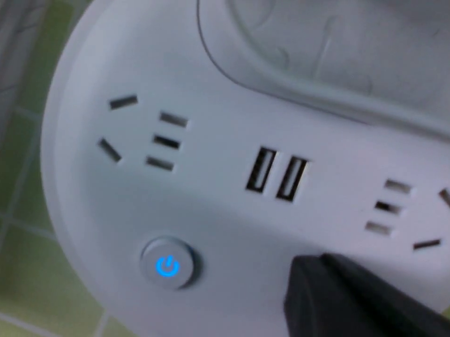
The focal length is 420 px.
* **the button at column 167, row 256 est. width:** 0.015 m
* **the button at column 167, row 256 distance from viewpoint:** 0.117 m
